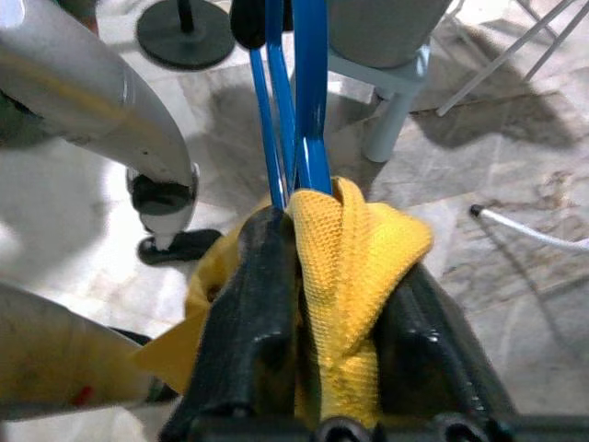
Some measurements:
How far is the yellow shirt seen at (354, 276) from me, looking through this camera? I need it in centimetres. About 6.3 cm from the camera.
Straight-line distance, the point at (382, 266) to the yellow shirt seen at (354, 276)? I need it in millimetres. Around 5 mm.
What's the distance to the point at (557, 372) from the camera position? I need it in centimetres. 86.3 cm or so.
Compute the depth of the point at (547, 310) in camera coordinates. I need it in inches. I'd say 35.9 in.
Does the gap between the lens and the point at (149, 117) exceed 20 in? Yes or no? no
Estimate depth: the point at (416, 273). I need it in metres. Depth: 0.064 m.
